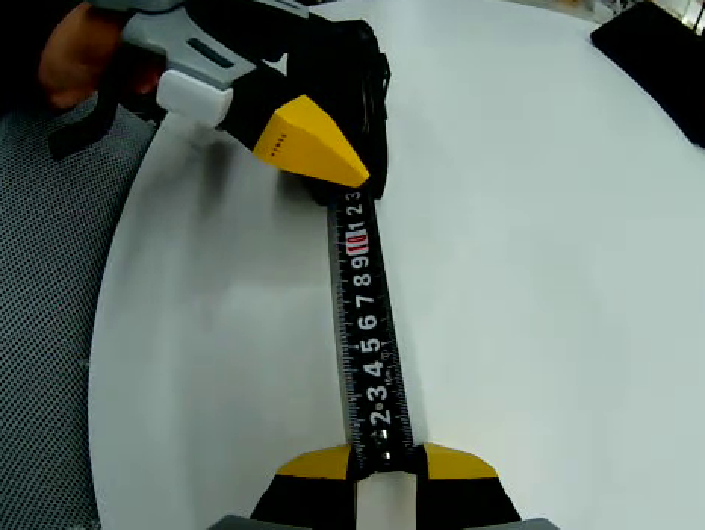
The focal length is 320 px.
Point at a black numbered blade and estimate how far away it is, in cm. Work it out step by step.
Location: (375, 402)
Opposite edges: (338, 338), (393, 329)
Apparent span = sqrt((393 - 338)**2 + (338 - 329)**2) = 56 px
Real span ~ 2.1 cm
Depth = focal length * real span / apparent span = 320 * 2.1 / 56 = 12.0 cm
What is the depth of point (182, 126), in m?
0.233
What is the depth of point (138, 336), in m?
0.149
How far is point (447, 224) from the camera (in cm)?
16.2
